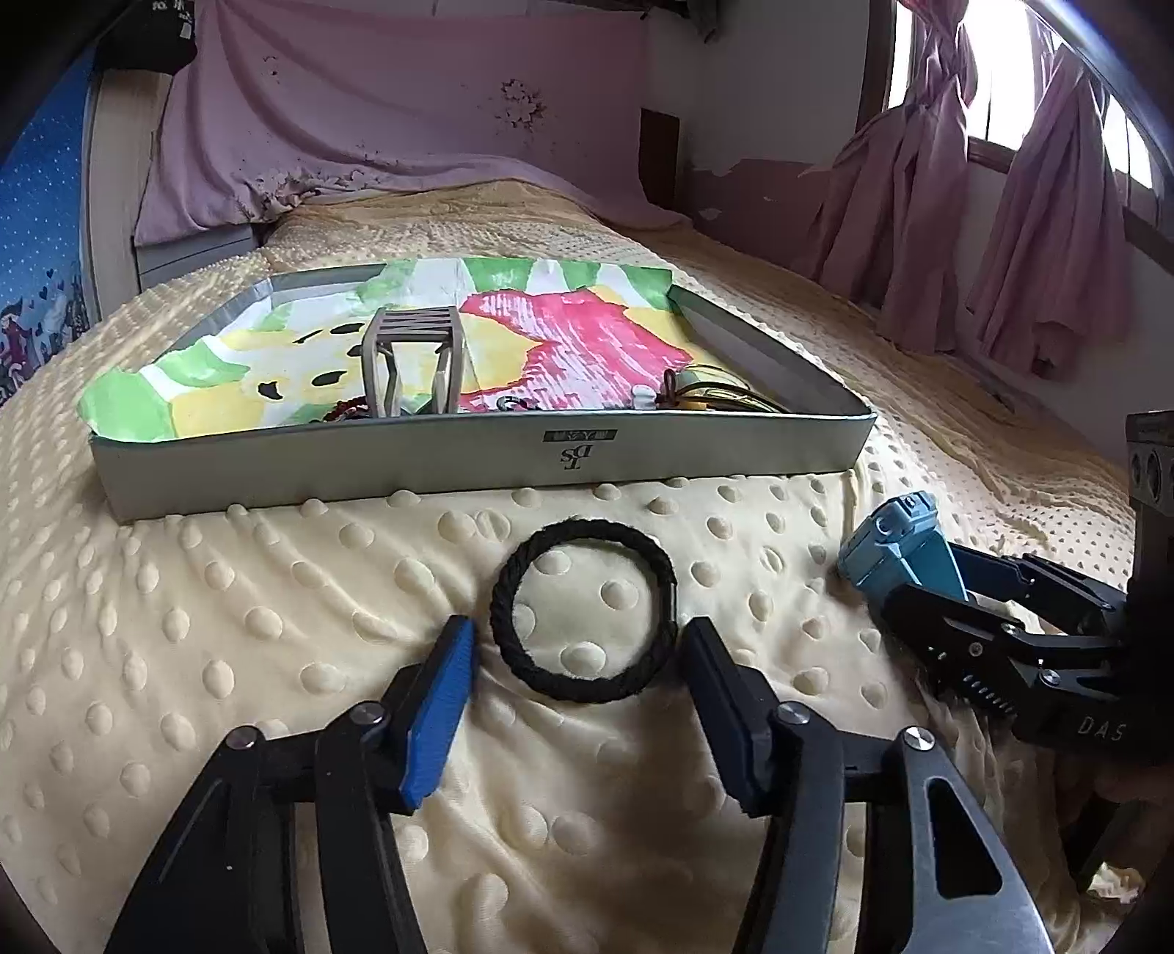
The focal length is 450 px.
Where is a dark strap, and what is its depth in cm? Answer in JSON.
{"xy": [625, 684], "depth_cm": 10.3}
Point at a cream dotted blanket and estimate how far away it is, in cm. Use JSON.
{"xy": [572, 829], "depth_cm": 7.7}
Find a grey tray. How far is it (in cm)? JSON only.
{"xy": [499, 448], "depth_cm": 13.2}
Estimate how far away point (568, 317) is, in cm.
30.6
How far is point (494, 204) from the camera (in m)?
0.938
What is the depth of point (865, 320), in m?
0.751
